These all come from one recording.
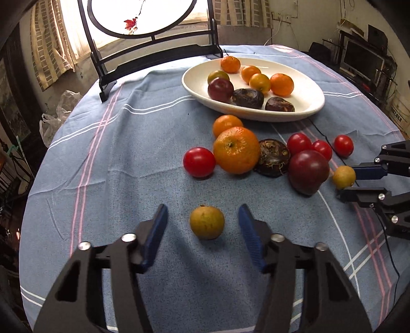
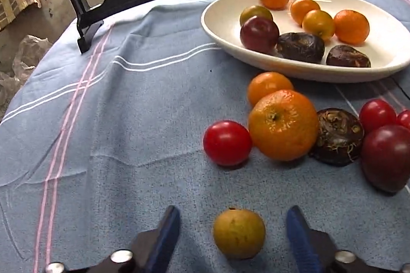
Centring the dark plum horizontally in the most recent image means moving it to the left.
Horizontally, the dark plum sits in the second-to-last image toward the right.
